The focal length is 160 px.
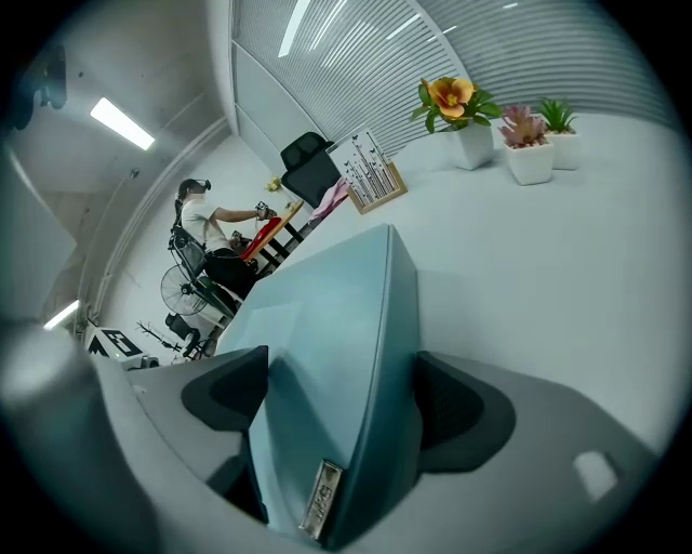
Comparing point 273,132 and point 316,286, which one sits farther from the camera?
point 273,132

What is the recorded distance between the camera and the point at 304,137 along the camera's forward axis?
961mm

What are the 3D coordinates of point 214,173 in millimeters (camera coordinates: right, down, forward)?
(-2431, -1866, 2312)

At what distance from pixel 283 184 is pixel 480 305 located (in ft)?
4.435

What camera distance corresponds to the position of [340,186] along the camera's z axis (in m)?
1.017

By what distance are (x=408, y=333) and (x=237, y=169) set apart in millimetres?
3706

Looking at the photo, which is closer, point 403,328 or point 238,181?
point 403,328

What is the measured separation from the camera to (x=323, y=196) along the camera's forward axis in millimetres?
1180

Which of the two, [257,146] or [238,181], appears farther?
[238,181]

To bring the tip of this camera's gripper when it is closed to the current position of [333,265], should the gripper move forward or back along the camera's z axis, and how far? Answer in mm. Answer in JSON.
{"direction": "forward", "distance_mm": 28}

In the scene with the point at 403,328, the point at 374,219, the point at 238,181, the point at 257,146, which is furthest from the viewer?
the point at 238,181

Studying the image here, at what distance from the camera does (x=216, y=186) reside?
2.407 metres

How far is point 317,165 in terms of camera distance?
109.0 cm

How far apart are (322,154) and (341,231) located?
1.105m

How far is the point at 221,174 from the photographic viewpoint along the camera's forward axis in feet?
7.768

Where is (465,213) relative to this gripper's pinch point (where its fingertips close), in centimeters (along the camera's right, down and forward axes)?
(14.1, -11.9, 4.5)

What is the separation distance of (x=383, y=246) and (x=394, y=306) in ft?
0.142

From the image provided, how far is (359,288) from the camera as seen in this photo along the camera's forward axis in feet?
0.312

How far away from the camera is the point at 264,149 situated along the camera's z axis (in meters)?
2.038

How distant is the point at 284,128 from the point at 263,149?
3.661 feet

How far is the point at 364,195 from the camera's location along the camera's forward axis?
301 millimetres

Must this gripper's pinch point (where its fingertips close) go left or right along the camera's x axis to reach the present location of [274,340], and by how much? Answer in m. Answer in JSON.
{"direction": "left", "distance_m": 0.040}

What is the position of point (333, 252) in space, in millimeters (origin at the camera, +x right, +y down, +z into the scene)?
(-10, -18, 146)

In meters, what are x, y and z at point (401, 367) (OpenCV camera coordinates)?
(0.030, 0.049, 0.076)

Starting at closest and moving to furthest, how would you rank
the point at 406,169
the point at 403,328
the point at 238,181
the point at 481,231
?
1. the point at 403,328
2. the point at 481,231
3. the point at 406,169
4. the point at 238,181

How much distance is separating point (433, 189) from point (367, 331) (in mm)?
249

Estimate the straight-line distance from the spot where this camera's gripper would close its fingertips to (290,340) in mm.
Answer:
34
